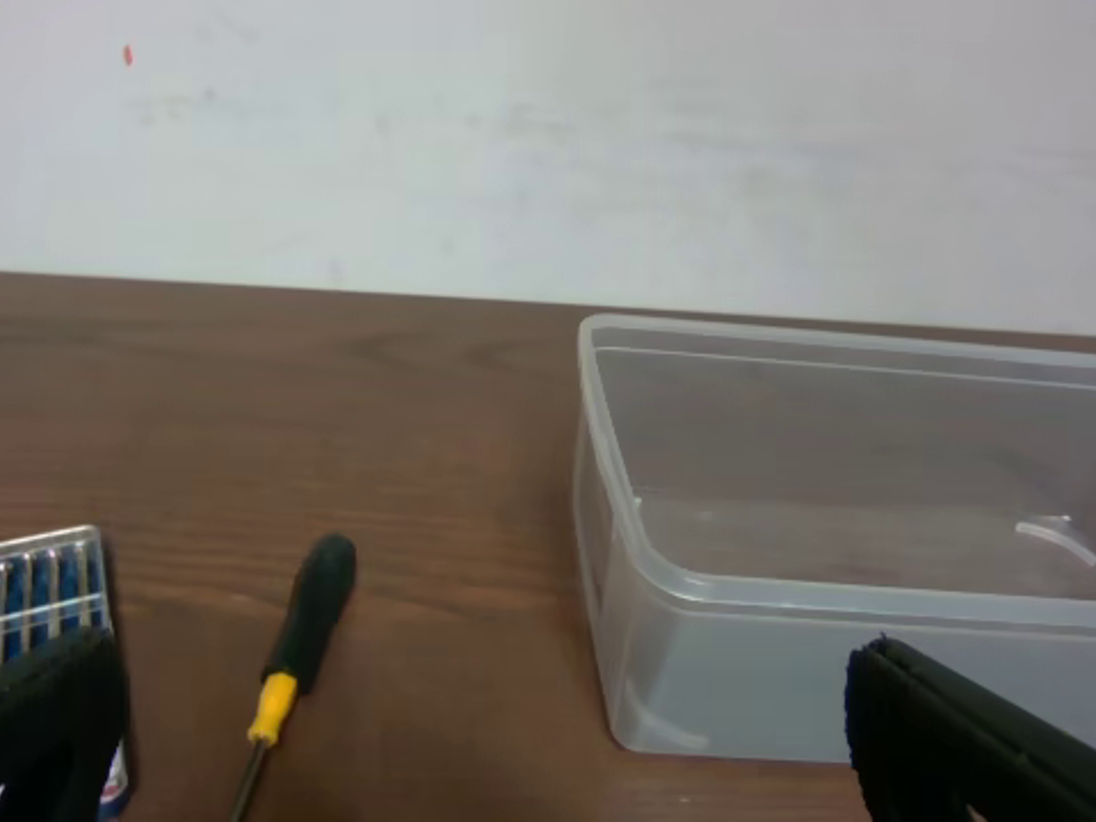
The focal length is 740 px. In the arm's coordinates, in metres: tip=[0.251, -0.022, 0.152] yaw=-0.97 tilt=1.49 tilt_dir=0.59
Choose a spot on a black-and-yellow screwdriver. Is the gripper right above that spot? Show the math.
Black-and-yellow screwdriver: at (329, 569)
Going straight down, the gripper lands: below the image
Gap right in the image ≈ -0.056 m
Gap up in the image ≈ 0.187 m
Image right, in the arm's axes = (cos(yaw), sin(yaw)) = (cos(-0.97), sin(-0.97)) = (0.565, -0.825)
Image up, in the arm's axes = (-sin(yaw), cos(yaw)) = (0.825, 0.565)
Move = gap right × image right + gap up × image up = -0.056 × (0.565, -0.825) + 0.187 × (0.825, 0.565) = (0.123, 0.152) m
New position = tip + move = (0.251, -0.022) + (0.123, 0.152) = (0.374, 0.130) m
Distance to move = √(0.123² + 0.152²) = 0.196 m
Lined up (within 0.02 m)? 0.196 ≥ 0.02, so no
